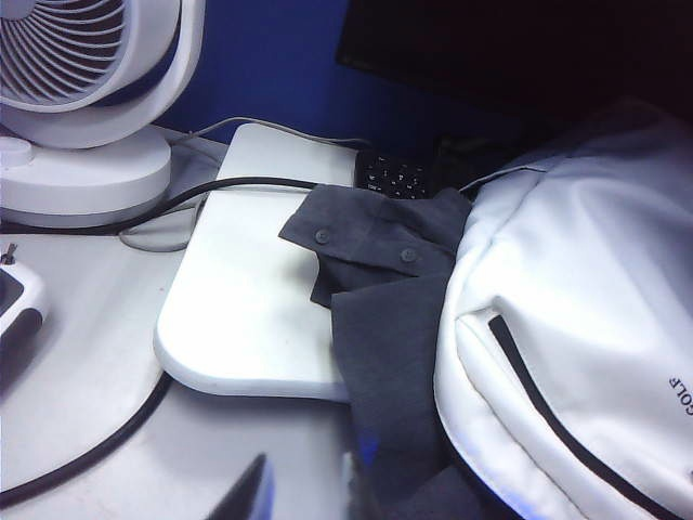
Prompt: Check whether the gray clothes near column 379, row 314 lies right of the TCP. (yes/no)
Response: yes

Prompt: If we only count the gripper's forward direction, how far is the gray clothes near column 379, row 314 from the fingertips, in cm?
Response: Something like 18.7 cm.

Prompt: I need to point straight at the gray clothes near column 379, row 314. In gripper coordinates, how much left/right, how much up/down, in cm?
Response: In the end effector's frame, pointing the fingers straight at the gray clothes near column 379, row 314 calls for a shift of 2.2 cm to the right and 9.8 cm down.

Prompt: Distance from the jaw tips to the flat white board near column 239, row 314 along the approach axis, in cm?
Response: That'd be 23.2 cm.

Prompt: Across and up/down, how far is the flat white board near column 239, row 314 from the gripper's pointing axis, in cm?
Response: Shift 7.8 cm to the left and 13.1 cm down.

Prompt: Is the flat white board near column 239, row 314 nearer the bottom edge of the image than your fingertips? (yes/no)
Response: No.

